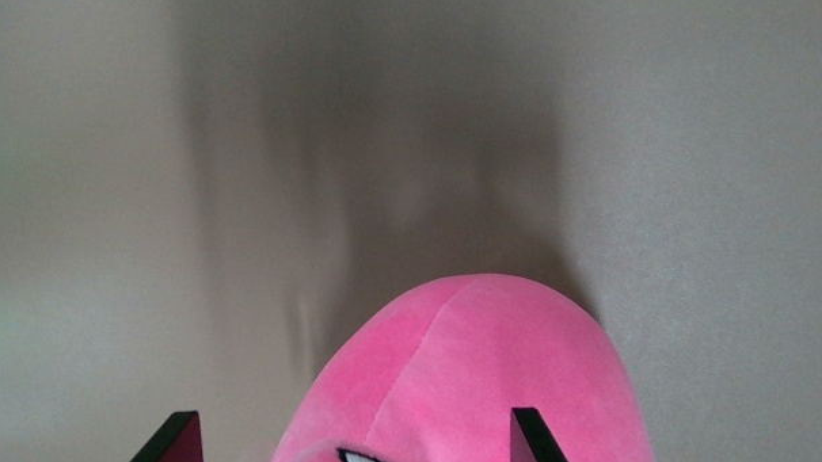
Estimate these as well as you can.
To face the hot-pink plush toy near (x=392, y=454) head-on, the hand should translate 1 centimetre right and 1 centimetre down.
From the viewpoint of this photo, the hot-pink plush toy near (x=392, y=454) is 16 centimetres away.
